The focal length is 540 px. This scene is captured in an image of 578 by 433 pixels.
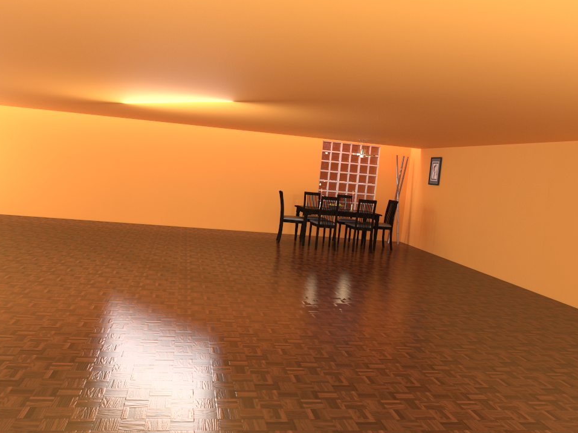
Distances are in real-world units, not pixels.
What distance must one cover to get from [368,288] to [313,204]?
373 centimetres

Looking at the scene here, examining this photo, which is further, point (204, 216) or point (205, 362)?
point (204, 216)

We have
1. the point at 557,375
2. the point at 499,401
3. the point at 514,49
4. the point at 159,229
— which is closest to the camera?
the point at 514,49

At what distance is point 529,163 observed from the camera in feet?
21.1

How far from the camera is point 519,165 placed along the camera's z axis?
6.61 meters

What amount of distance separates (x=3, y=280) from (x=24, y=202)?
4.71 metres

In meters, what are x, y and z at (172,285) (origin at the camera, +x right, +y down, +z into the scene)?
(-1.05, 0.63, 4.82)

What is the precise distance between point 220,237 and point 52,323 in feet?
16.2

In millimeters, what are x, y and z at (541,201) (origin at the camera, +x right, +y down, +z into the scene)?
(2889, -173, 6163)

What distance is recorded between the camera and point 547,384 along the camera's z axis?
322 centimetres

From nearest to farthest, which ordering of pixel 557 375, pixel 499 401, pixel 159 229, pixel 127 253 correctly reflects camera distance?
pixel 499 401 < pixel 557 375 < pixel 127 253 < pixel 159 229

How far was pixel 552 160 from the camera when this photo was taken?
19.8 feet

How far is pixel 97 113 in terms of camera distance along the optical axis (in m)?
8.06

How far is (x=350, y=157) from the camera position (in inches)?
380

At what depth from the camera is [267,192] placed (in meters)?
9.42

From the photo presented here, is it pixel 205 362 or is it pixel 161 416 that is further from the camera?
pixel 205 362

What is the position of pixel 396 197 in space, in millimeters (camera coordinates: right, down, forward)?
(1912, -345, 9571)

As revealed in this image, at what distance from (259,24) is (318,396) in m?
1.81

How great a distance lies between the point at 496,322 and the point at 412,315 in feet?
2.37

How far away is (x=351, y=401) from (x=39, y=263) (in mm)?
3802

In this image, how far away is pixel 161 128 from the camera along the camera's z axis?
898 cm

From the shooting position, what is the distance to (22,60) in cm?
368

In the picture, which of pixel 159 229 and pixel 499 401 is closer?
pixel 499 401
